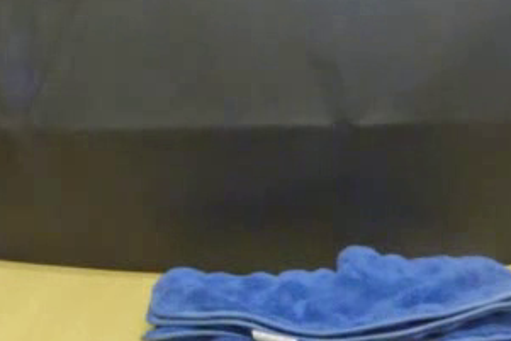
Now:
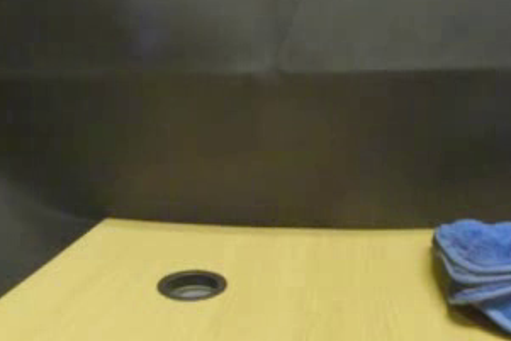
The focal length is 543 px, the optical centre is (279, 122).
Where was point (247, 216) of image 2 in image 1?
[27, 254]
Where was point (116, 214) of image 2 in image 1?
out of view
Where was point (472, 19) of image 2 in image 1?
[205, 78]
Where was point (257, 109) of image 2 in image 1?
[18, 159]
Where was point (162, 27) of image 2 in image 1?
out of view
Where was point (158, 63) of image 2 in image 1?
out of view
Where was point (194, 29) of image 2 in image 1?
out of view
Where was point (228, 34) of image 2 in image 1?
out of view
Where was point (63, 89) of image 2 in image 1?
out of view
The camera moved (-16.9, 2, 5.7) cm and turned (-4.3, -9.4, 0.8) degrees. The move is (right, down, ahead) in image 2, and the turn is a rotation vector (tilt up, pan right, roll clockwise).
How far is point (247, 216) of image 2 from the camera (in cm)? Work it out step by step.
Same point in image 1: (27, 254)
Lens distortion: too large to triangulate
Depth ≈ 56.7 cm
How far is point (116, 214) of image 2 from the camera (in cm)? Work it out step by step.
Same point in image 1: out of view, so can't triangulate
Depth ≈ 58.8 cm
